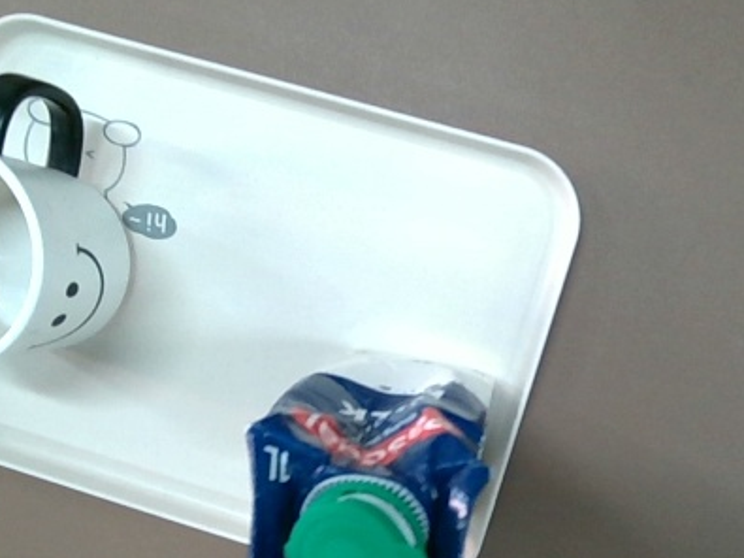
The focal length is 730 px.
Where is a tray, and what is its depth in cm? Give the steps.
Pixel: (315, 229)
Edge pixels: (169, 519), (288, 83)
Apparent size = sqrt((288 - 169)^2 + (519 - 83)^2) = 452 px
Actual size: about 22.5 cm
Distance = focal length * actual size / apparent size = 730 * 22.5 / 452 = 36.3 cm
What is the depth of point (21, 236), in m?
0.36
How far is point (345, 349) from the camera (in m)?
0.36
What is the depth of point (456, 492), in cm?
16.5
